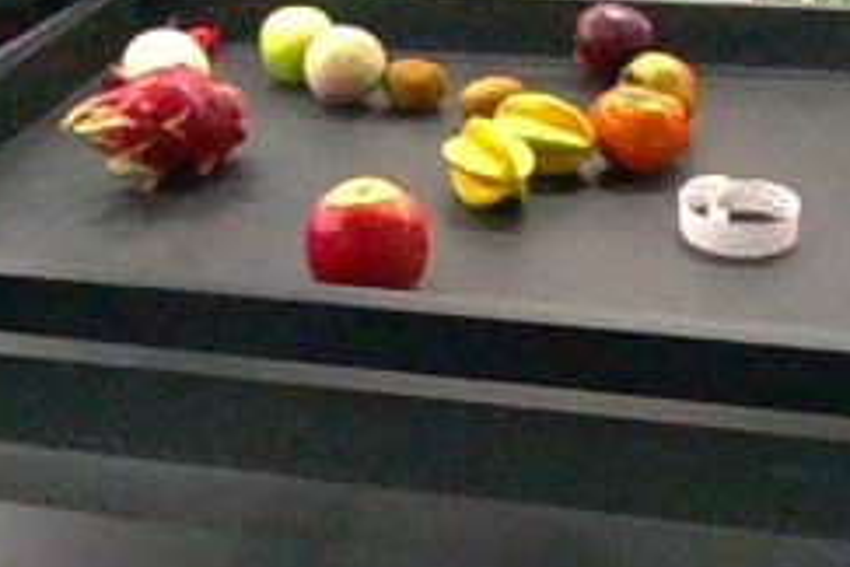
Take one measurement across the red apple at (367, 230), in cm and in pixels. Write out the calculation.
Real size: about 9.3 cm
Opposite edges: (306, 225), (427, 236)
Size in pixels = sqrt((427 - 306)^2 + (236 - 225)^2) = 121 px
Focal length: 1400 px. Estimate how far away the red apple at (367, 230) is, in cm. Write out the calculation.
Depth = focal length * real size / size in pixels = 1400 * 9.3 / 121 = 107.6 cm
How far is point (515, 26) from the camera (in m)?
1.59
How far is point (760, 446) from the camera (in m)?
0.79
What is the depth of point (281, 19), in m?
1.52
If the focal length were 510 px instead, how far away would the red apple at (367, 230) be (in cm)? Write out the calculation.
Depth = focal length * real size / size in pixels = 510 * 9.3 / 121 = 39.2 cm
